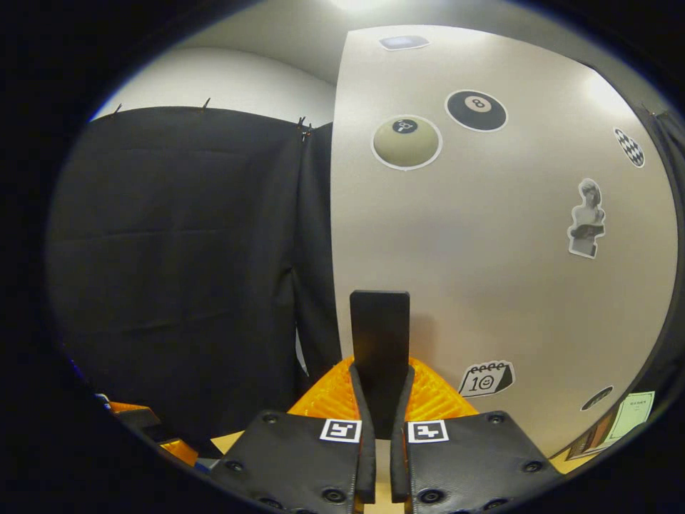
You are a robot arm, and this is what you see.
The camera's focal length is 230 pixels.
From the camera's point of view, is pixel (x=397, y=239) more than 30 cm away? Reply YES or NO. NO
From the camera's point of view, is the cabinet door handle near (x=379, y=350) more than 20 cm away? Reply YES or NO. NO
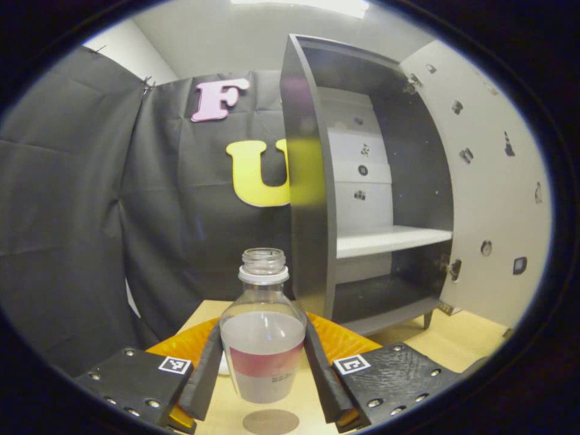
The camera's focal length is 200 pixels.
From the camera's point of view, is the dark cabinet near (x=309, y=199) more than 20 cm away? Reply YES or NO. YES
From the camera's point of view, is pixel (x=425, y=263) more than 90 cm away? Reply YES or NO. NO
